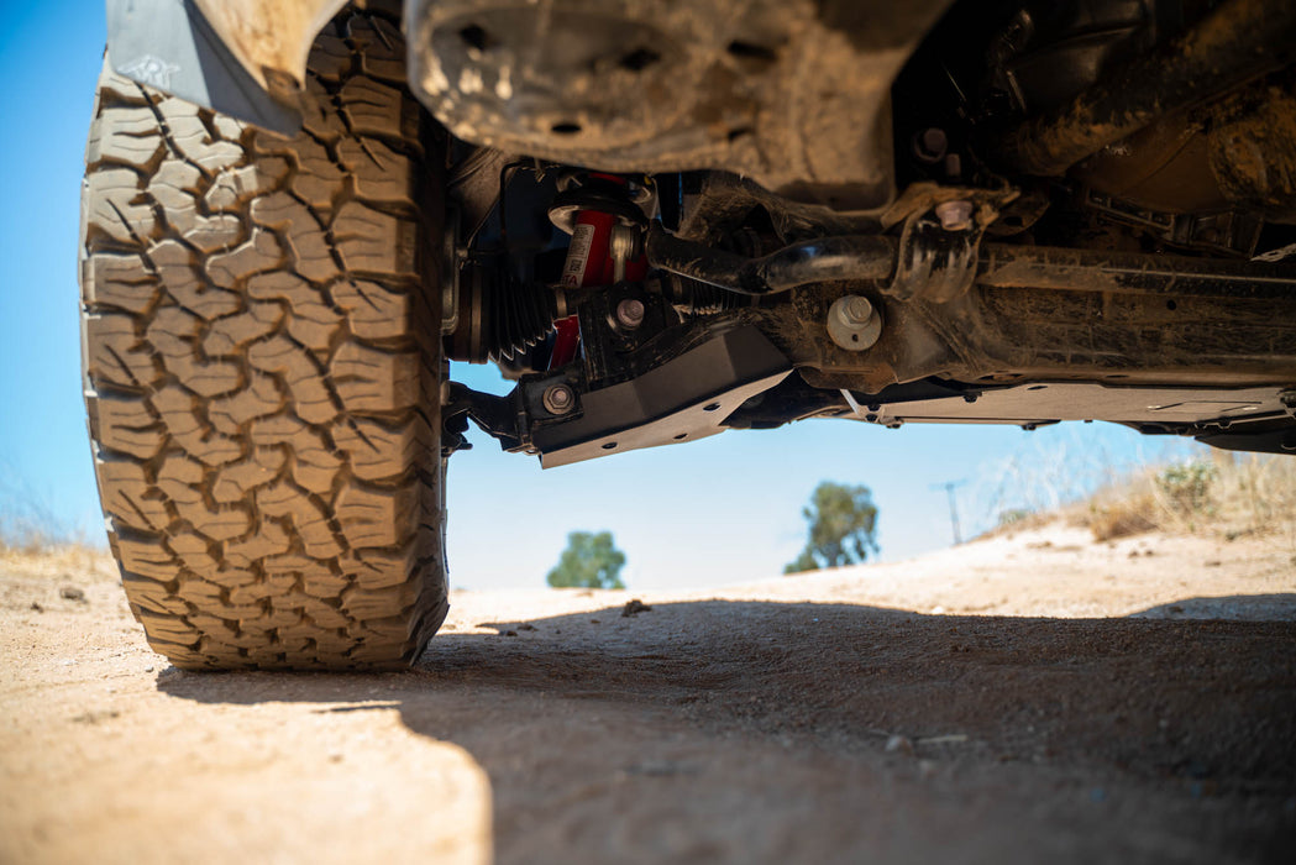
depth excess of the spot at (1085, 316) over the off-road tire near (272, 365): 5.9 inches
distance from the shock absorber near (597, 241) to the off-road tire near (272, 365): 15.1 inches
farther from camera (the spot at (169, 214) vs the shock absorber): the shock absorber
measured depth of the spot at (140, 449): 28.0 inches
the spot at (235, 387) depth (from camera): 27.8 inches
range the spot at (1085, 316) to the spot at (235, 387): 30.3 inches
